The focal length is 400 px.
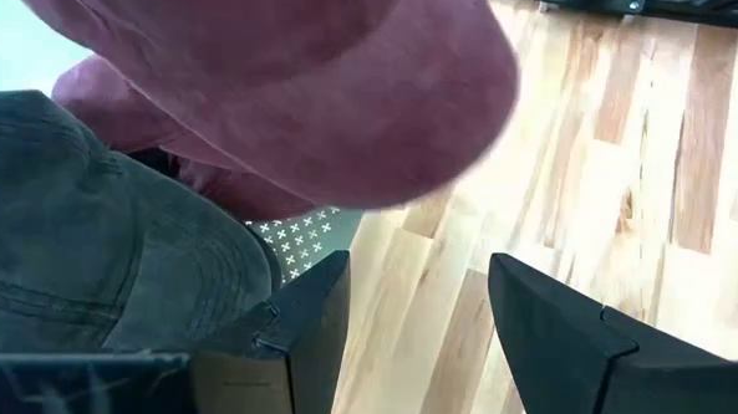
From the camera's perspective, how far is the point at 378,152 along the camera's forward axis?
16.4 centimetres

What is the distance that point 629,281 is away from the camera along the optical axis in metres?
0.391

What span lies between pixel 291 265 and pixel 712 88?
20.44 inches

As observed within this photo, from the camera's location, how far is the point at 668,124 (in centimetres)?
44.7

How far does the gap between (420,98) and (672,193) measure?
0.398 metres

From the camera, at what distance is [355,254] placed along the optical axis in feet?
1.491

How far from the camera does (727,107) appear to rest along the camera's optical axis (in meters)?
0.443

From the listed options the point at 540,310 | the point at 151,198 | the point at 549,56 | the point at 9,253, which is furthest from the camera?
the point at 549,56

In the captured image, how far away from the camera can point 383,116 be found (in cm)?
15.9

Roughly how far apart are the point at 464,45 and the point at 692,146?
0.415 meters

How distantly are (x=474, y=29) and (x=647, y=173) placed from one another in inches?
14.57

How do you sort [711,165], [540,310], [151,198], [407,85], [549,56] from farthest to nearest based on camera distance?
[549,56], [711,165], [151,198], [407,85], [540,310]

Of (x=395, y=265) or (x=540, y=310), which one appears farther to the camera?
(x=395, y=265)

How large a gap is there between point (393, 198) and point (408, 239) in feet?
0.905

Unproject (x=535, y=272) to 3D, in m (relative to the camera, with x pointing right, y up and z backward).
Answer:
(0.037, -0.014, -0.087)

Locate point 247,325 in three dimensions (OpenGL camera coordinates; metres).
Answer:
(-0.020, -0.020, -0.067)

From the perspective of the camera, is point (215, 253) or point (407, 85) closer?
point (407, 85)

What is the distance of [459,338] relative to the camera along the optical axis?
0.400 m

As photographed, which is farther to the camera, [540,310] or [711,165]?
[711,165]

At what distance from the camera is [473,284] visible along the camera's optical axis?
41.8 cm

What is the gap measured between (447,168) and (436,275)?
26.8 centimetres

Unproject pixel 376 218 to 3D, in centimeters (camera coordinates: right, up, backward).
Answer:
(0.9, -1.3, -46.8)

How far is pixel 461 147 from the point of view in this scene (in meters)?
0.178
